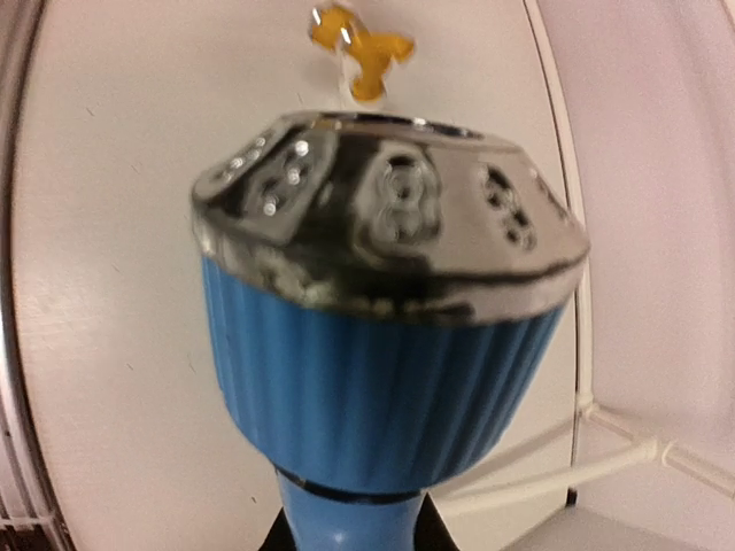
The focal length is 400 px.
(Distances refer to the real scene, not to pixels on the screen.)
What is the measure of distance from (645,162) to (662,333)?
26.1cm

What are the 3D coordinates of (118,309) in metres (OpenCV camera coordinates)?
(-0.191, 0.026, 0.276)

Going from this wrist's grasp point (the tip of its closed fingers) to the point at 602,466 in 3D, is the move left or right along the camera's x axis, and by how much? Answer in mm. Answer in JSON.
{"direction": "right", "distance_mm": 296}

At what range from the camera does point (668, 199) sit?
0.45 m

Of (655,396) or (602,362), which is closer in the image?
(655,396)

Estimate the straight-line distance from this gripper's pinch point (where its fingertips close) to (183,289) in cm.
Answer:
25.8

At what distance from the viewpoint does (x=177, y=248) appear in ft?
0.99

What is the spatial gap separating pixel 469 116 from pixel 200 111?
0.33 meters

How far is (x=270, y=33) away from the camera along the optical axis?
34.2 centimetres

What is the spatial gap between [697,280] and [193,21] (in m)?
0.70

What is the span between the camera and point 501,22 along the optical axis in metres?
0.52

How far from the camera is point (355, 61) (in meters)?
0.28

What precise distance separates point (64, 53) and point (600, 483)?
965 mm

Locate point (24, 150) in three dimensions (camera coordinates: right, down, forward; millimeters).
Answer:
(-276, -104, 234)

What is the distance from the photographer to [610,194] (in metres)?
0.54

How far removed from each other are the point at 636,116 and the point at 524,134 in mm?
200

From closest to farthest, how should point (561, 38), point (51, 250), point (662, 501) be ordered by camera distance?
1. point (51, 250)
2. point (662, 501)
3. point (561, 38)

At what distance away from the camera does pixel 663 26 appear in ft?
1.30

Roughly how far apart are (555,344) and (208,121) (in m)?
0.54

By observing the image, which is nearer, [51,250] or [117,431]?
[51,250]

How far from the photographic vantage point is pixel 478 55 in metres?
0.48

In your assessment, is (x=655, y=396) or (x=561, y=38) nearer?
(x=655, y=396)

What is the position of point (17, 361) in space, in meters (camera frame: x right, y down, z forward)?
(-0.273, 0.067, 0.230)

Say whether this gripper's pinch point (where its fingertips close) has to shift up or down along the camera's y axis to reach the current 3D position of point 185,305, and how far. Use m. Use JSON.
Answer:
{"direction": "up", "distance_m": 0.028}

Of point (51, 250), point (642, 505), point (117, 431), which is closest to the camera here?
point (51, 250)

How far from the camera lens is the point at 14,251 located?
9.14 inches

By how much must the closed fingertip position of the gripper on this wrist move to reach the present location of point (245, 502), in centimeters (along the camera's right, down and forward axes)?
(-10.8, 15.8, 22.3)
